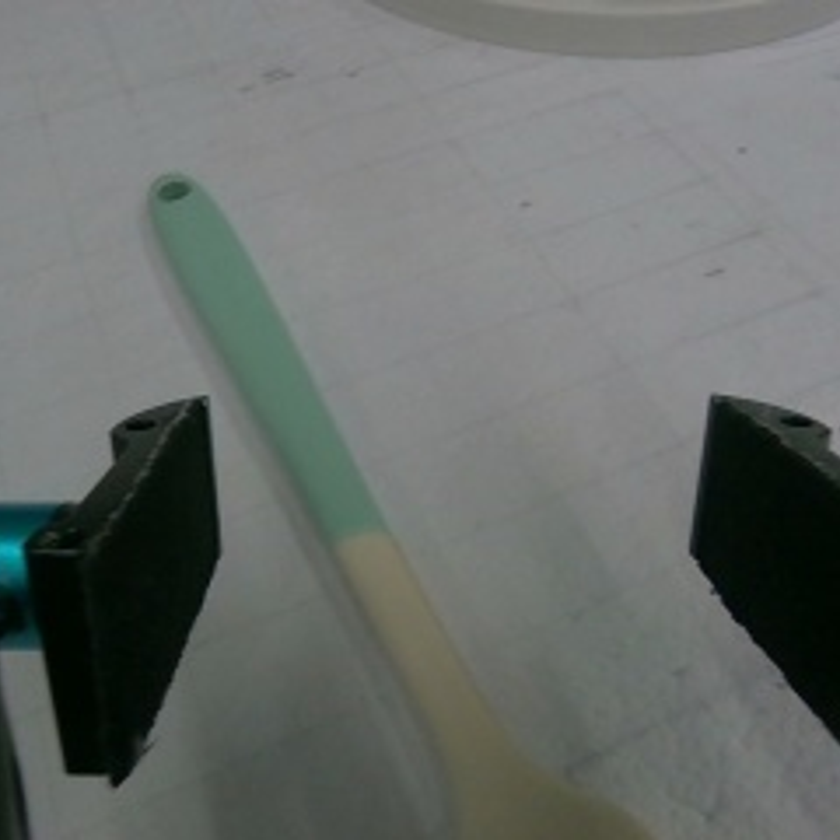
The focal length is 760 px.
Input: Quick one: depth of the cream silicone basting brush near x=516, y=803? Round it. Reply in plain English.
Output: The cream silicone basting brush near x=516, y=803 is at a depth of 11 centimeters.
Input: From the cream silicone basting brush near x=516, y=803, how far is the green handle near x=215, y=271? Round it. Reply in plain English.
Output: Going straight from the cream silicone basting brush near x=516, y=803 to the green handle near x=215, y=271 covers 12 centimeters.
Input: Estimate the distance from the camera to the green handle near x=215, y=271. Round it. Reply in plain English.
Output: The image puts the green handle near x=215, y=271 at a depth of 17 centimeters.
